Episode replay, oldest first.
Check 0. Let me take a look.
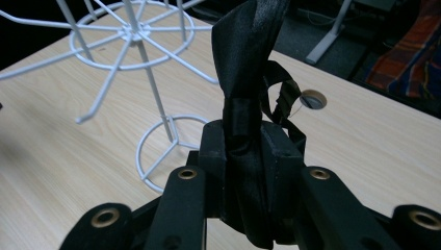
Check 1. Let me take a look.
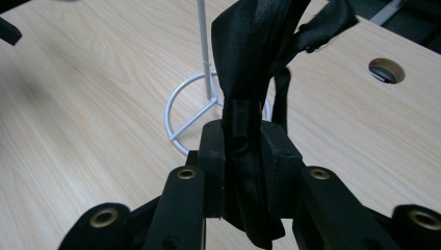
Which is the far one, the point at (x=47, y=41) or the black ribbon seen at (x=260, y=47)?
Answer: the point at (x=47, y=41)
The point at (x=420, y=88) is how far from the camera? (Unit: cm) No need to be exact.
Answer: ~31 centimeters
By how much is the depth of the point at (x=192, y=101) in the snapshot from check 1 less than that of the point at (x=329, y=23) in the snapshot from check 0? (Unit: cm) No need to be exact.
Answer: 128 centimeters
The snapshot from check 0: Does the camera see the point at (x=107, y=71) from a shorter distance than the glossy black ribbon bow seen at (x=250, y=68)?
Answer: no
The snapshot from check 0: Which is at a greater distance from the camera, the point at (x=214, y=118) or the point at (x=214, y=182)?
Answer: the point at (x=214, y=118)
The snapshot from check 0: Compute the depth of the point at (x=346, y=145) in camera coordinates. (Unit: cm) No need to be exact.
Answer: ~36 centimeters
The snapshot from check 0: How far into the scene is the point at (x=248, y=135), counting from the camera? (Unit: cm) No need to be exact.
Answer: ~9 centimeters
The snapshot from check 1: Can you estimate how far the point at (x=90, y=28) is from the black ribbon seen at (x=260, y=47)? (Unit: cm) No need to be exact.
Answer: ~40 centimeters
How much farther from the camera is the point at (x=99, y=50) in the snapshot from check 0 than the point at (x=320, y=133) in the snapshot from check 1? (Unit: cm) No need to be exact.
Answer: 21 centimeters
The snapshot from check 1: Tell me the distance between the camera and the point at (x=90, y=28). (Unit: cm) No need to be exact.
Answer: ~38 centimeters
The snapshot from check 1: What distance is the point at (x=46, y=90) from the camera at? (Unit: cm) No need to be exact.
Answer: ~32 centimeters
